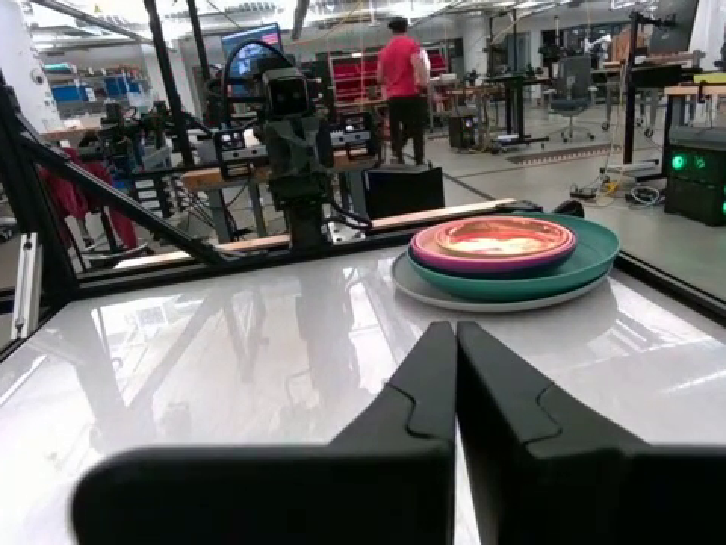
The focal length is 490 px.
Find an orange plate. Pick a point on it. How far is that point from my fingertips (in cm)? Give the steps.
Where the fingertips would meet: at (447, 357), depth ≈ 10.9 cm
Orange plate: at (495, 236), depth ≈ 60.2 cm
Forward = object depth - fingertip depth = 60.2 - 10.9 = 49.3 cm
Right of the fingertips ≈ 10.6 cm
Down from the fingertips ≈ -6.4 cm
Total distance = √(forward² + right² + down²) = √(49.3² + 10.6² + (-6.4)²) = 50.8 cm
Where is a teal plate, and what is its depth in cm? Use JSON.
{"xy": [589, 264], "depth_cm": 53.2}
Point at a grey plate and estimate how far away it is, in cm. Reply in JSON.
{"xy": [413, 286], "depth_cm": 56.4}
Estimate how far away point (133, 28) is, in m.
3.868
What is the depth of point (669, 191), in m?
3.416
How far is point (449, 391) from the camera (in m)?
0.073
